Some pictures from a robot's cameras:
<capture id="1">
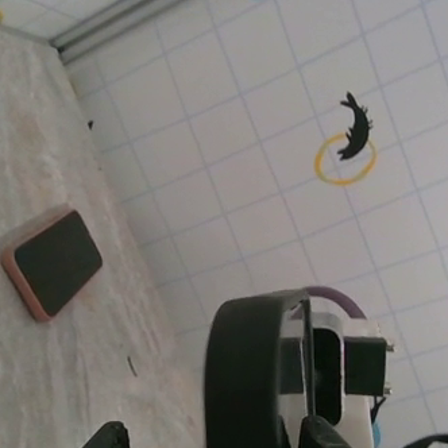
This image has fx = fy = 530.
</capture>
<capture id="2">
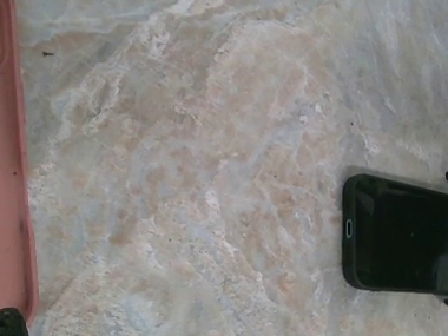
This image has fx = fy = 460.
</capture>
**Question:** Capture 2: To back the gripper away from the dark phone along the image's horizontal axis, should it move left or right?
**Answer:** left

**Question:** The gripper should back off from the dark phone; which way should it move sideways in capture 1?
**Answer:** right

